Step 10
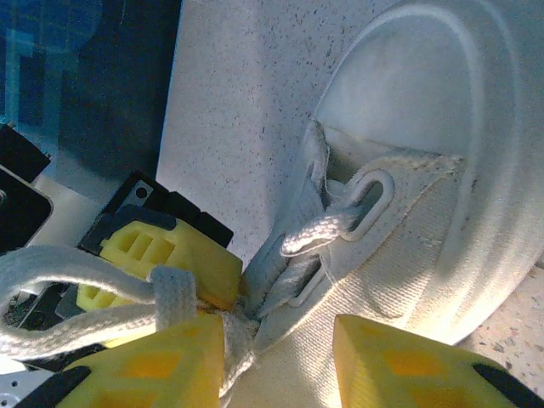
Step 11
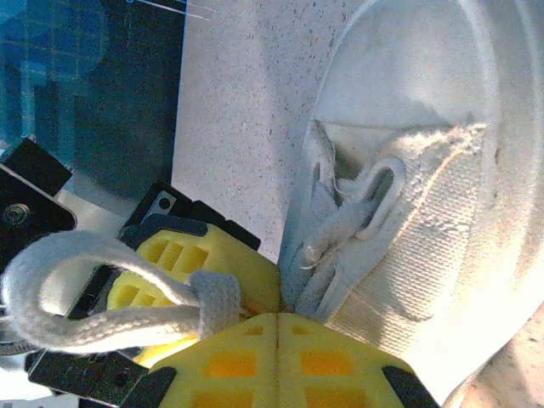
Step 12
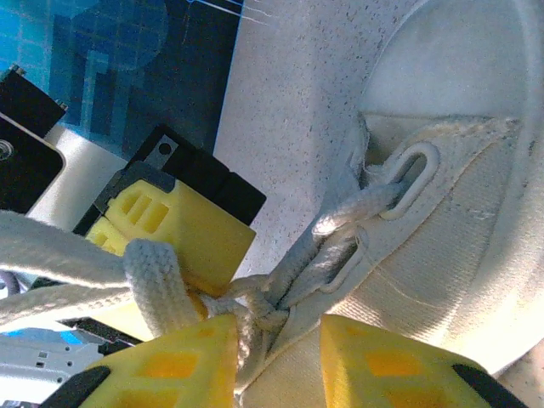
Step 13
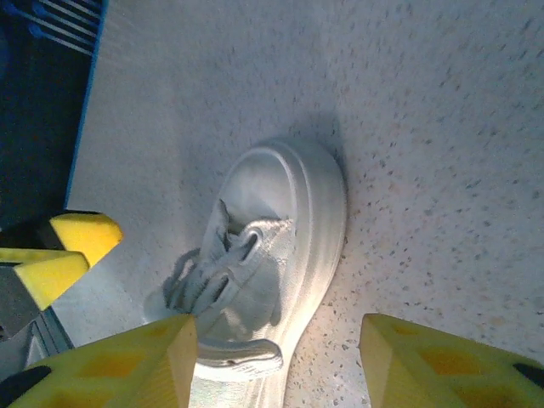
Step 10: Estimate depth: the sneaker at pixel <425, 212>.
The distance between the lens and the sneaker at pixel <425, 212> is 0.089 m.
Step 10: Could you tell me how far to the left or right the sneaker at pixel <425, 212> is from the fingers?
The lateral move that lines the hand up with the sneaker at pixel <425, 212> is 0.039 m right.
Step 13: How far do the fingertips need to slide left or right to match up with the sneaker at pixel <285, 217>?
I need to move sideways to line up with the sneaker at pixel <285, 217>, and the move is 0.005 m right.
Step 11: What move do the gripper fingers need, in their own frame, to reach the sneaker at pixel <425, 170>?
For the jaws to reach the sneaker at pixel <425, 170>, they need to travel 0.035 m right, 0.045 m up and 0.007 m forward.
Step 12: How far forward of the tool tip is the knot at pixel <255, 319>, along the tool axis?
For the fingertips to be even with the knot at pixel <255, 319>, the arm must advance 0.011 m.
